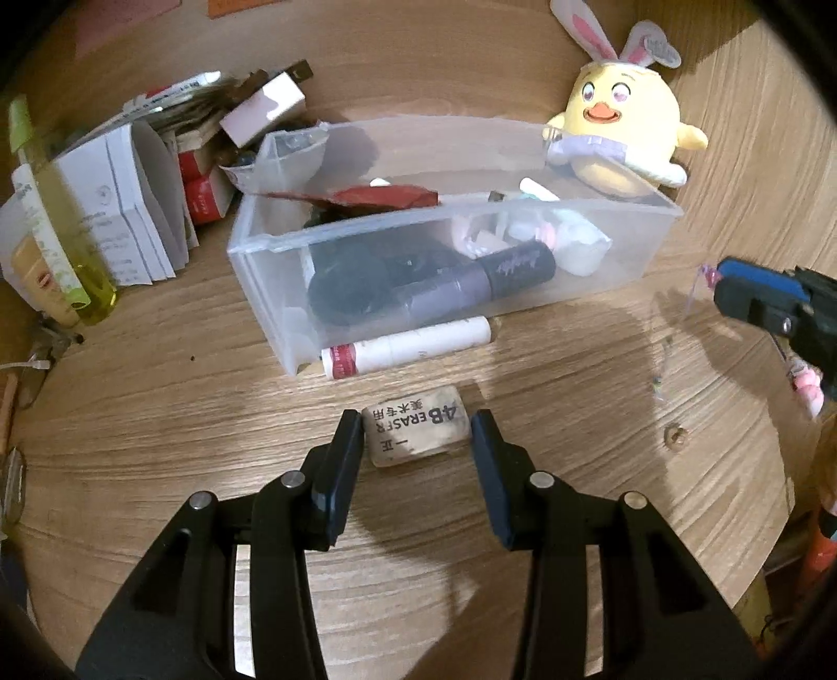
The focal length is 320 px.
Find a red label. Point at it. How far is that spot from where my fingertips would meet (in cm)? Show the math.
Where the fingertips would meet: pixel (418, 422), depth ≈ 13.1 cm
Red label: pixel (344, 366), depth ≈ 14.3 cm
Forward = object depth − fingertip depth = 14.3 − 13.1 = 1.2 cm
Right of the fingertips ≈ -3.4 cm
Down from the fingertips ≈ -2.2 cm
Distance = √(forward² + right² + down²) = √(1.2² + (-3.4)² + (-2.2)²) = 4.2 cm
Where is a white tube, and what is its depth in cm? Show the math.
Pixel: (434, 341)
Edges: (323, 365), (490, 330)
Span in pixels = √((490 − 323)² + (365 − 330)²) = 171 px
Physical span ≈ 8.2 cm
Depth = focal length × physical span ÷ span in pixels = 320 × 8.2 ÷ 171 = 15.3 cm
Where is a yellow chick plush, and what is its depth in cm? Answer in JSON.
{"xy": [623, 102], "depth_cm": 21.6}
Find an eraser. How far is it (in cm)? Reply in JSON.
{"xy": [417, 426], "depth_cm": 11.8}
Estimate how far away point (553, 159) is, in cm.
25.8
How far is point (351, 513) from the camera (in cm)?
11.3
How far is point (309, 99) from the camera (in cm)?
25.5
